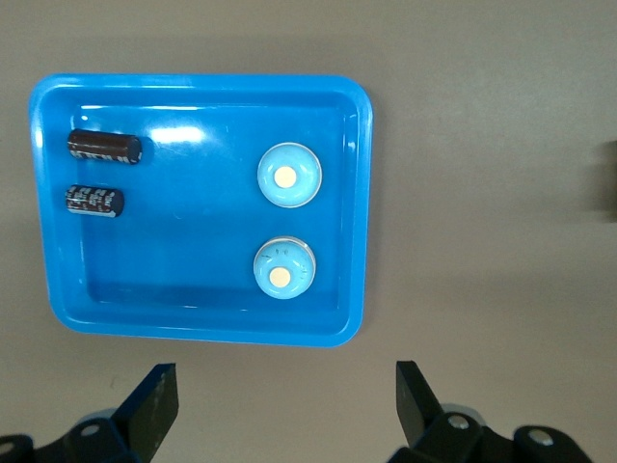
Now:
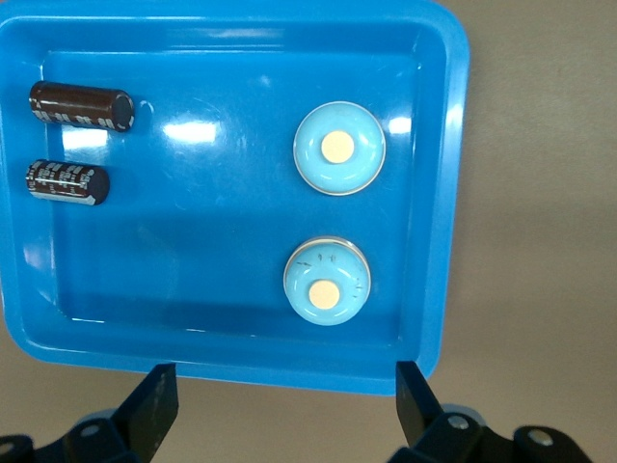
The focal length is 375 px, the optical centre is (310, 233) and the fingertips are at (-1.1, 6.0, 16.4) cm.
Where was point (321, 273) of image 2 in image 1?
[277, 262]
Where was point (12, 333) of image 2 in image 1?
[55, 311]
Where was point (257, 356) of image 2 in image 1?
[235, 322]
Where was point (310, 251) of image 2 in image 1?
[271, 247]
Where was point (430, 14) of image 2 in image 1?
[345, 87]
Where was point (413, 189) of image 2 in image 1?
[342, 202]
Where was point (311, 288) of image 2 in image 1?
[271, 273]
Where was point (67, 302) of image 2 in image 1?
[94, 289]
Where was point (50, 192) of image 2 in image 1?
[83, 209]
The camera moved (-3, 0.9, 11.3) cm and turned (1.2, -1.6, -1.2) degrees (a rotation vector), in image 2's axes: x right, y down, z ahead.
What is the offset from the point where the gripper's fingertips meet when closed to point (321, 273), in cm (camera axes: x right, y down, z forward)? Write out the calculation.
Match in image 1: (277, 262)
Lens distortion: small
With the camera's turn undone = (277, 262) rotated by (-1.2, 1.6, 1.2) degrees = (287, 269)
Disparity in x = 287 - 321 = -34 px
Pixels from centre = 287 - 310 = -23 px
Depth = (focal length · move right - pixels from centre · move ahead) / disparity = (375 · (-3) - (-23) · 11.3) / (-34) = (-1125 - (-259.9)) / (-34) = -865.1 / (-34) = 25.4 cm
Right of the camera = (x - centre x) · depth / focal length = (321 - 310) · 25.4 / 375 = 0.7 cm
Down from the camera = (y - centre y) · depth / focal length = (273 - 233) · 25.4 / 375 = 2.7 cm
Offset = (right, down, depth) - fingertips = (0.7, 2.7, 25.4) - (-1.1, 6.0, 16.4) = (1.8, -3.3, 9.0) cm
Would the fingertips close on that exact spot? no
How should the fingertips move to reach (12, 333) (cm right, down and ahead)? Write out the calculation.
Match in image 1: (55, 311)
Lens distortion: small
With the camera's turn undone = (55, 311) rotated by (-1.2, 1.6, 1.2) degrees = (67, 313)
Disparity in x = 67 - 12 = 55 px
Pixels from centre = 67 - 310 = -243 px
Depth = (focal length · move right - pixels from centre · move ahead) / disparity = (375 · (-3) - (-243) · 11.3) / 55 = (-1125 - (-2745.9)) / 55 = 1620.9 / 55 = 29.5 cm
Right of the camera ≈ -23.8 cm
Down from the camera ≈ 8.0 cm
Offset = (right, down, depth) - fingertips = (-23.8, 8.0, 29.5) - (-1.1, 6.0, 16.4) = (-22.7, 2.0, 13.1) cm
Would the fingertips close on that exact spot? no
